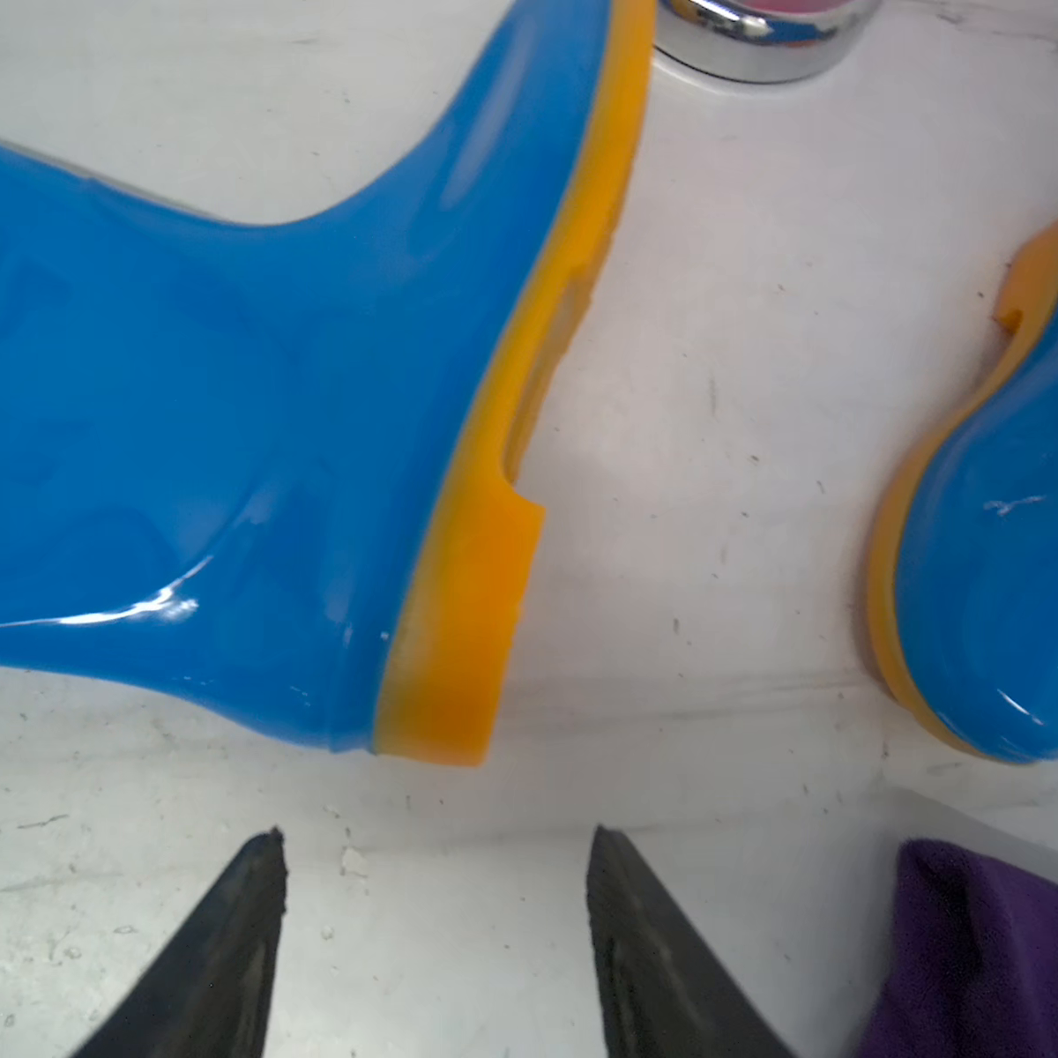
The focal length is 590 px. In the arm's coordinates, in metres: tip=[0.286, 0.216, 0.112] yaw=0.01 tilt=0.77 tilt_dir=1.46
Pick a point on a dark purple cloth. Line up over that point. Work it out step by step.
Dark purple cloth: pixel (1022, 972)
Where the gripper would land: (422, 800)
Gap right in the picture ≈ 0.161 m
Gap up in the picture ≈ -0.038 m
Picture right, in the arm's axes = (cos(yaw), sin(yaw)) = (cos(0.01), sin(0.01)) = (1.000, 0.010)
Picture up, in the arm's axes = (-sin(yaw), cos(yaw)) = (-0.010, 1.000)
Move = gap right × picture right + gap up × picture up = 0.161 × (1.000, 0.010) + (-0.038) × (-0.010, 1.000) = (0.161, -0.036) m
New position = tip + move = (0.286, 0.216) + (0.161, -0.036) = (0.447, 0.180) m
Distance to move = √(0.161² + (-0.036)²) = 0.165 m
Lined up before the move (within 0.02 m)? 0.165 ≥ 0.02, so no
